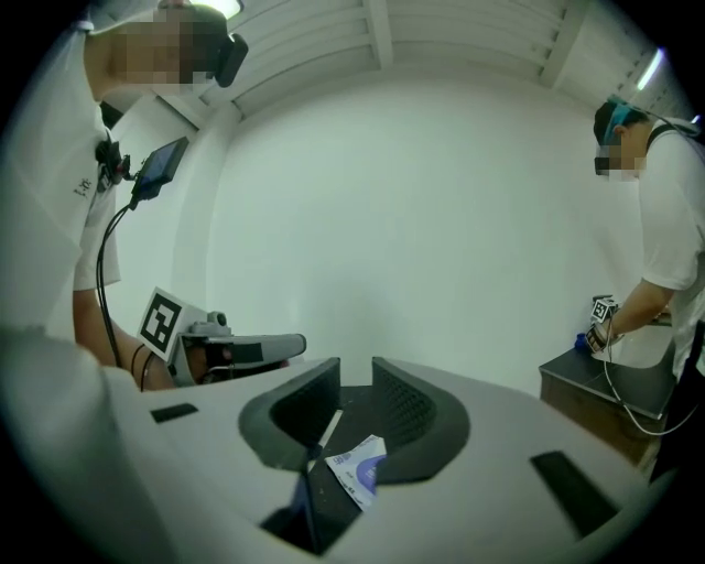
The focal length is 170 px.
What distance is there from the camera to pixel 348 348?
545 mm

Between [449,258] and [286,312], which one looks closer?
[449,258]

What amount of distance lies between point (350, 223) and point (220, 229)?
0.765m

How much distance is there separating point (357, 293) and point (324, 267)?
0.519ft

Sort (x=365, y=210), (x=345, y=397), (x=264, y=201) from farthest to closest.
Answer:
(x=264, y=201), (x=365, y=210), (x=345, y=397)

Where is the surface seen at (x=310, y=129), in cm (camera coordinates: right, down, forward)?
(-25.0, -85.4, 74.3)

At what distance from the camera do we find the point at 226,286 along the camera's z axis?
71.2cm

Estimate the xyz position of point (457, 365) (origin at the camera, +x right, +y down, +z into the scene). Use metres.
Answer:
(0.342, 0.284, 0.461)

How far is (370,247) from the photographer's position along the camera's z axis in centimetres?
57.8

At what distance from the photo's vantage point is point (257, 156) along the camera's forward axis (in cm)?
79.9

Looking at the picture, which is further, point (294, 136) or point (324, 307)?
point (294, 136)

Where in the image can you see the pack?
(357, 468)

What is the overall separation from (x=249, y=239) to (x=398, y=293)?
71.0cm

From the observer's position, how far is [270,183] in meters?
0.732

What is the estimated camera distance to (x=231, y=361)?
0.141m

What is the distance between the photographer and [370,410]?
1.147ft

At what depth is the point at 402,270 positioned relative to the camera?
544 mm

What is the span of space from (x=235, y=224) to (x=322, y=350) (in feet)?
2.551
